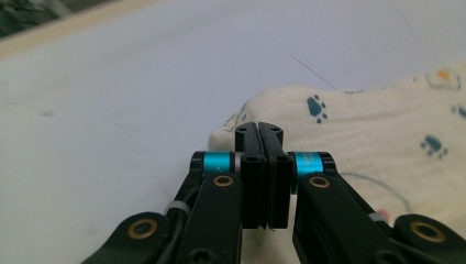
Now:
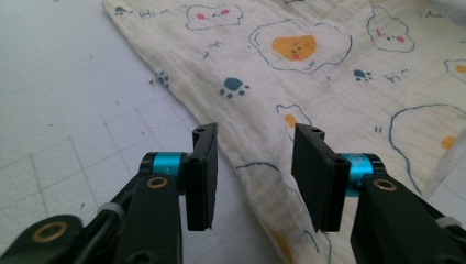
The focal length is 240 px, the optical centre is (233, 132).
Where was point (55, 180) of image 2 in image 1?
out of view
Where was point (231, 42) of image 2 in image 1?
hidden
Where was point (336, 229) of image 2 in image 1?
on the gripper
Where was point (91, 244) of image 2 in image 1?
on the gripper
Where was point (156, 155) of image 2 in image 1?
on the gripper
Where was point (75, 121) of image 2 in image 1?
out of view
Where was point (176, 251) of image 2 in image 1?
on the gripper
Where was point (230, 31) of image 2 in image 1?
hidden
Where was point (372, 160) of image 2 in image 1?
on the gripper
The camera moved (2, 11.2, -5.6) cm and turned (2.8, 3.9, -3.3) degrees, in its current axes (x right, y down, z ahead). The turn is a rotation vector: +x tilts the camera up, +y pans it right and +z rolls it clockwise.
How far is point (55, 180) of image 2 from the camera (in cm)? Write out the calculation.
Same point in image 1: out of view, so can't triangulate
Depth by eye ≈ 12.1 cm
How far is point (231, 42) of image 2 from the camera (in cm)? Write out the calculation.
Same point in image 1: hidden, so can't triangulate
Depth by eye ≈ 20.4 cm
